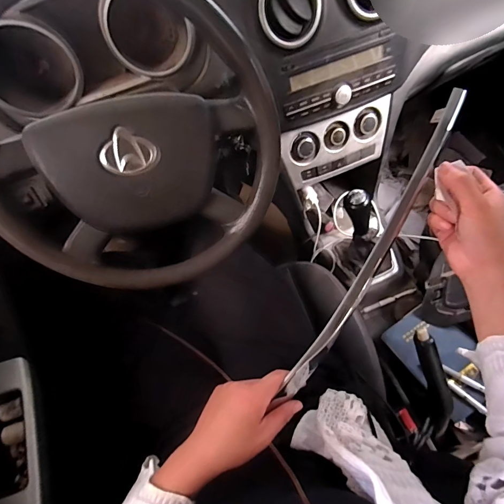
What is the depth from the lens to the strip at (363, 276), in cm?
39.2
